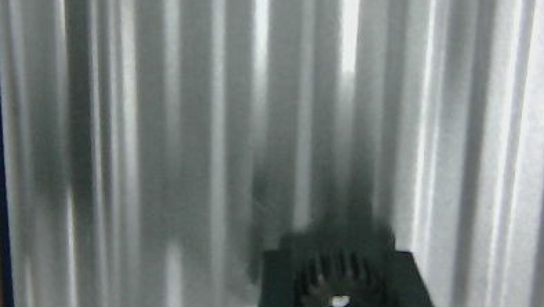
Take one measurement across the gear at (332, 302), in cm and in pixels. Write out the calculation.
True size ~ 1.7 cm
Opposite edges: (297, 302), (383, 302)
Apparent size = 383 - 297 = 86 px
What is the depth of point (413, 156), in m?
0.154
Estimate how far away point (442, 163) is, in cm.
15.4
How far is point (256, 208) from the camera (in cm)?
15.6
